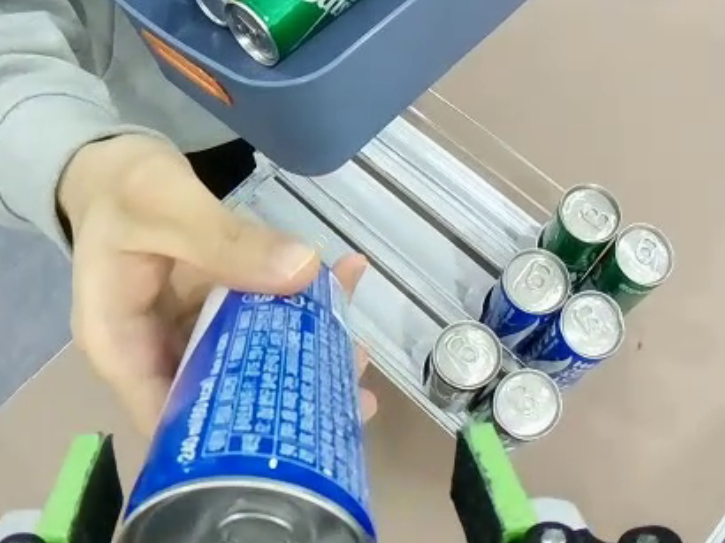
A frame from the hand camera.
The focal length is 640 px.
> camera to point [639, 0] distance pls
(in inches) Answer in JSON.
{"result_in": 29.3}
> In terms of distance from the camera, by what margin does point [625, 107] exceed point [427, 4]? (in inches) Answer in JSON.
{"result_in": 14.0}
> Which is further off, point [603, 25] or point [584, 513]? Answer in JSON.
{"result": "point [603, 25]"}
> what depth is point [421, 460] at
(in inches) Answer in JSON.
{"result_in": 22.0}
> distance camera point [554, 114]
(in inches) Answer in JSON.
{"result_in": 26.8}
